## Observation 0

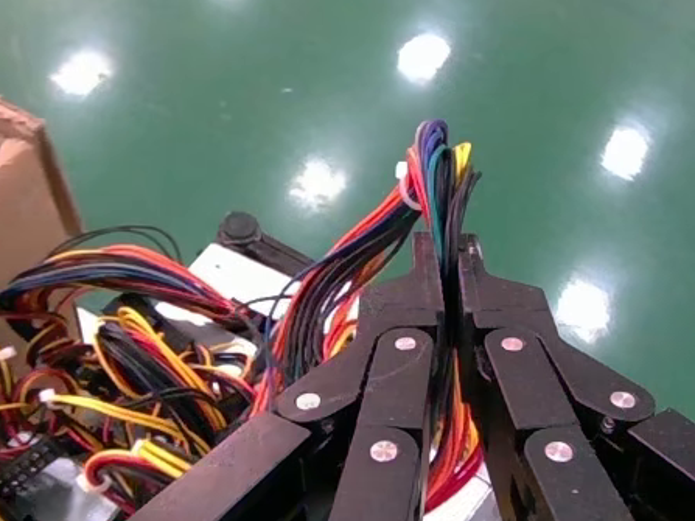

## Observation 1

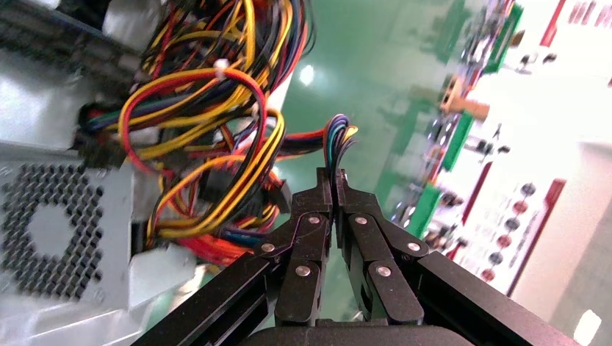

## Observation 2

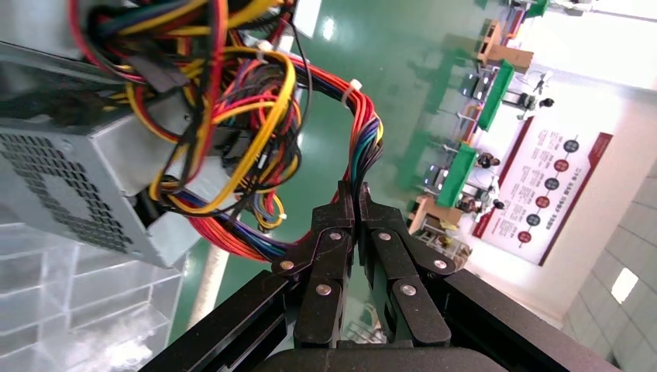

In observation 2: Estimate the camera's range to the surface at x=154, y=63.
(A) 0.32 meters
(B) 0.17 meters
(B)
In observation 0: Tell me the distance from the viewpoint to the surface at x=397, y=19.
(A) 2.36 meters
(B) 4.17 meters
(A)
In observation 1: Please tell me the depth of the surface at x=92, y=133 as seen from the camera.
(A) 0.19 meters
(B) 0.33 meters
(A)
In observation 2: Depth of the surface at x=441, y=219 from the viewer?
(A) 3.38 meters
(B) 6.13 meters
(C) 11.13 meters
(B)
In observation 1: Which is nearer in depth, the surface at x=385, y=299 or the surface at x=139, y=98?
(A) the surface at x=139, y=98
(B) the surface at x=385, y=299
(B)
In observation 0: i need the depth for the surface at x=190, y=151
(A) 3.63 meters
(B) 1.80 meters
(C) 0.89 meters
(B)
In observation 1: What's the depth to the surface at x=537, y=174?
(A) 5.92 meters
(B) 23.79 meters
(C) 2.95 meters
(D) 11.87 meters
(A)
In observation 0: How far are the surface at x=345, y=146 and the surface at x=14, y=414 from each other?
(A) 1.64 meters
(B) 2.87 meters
(A)
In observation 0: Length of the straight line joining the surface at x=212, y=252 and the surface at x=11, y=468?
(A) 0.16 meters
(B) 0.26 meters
(A)
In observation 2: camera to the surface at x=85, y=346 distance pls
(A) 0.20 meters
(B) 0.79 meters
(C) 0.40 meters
(C)
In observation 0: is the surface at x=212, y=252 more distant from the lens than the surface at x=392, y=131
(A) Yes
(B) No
(B)
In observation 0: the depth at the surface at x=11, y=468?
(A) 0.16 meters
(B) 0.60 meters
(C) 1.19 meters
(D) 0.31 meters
(D)
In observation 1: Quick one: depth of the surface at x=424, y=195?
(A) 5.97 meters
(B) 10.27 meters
(A)
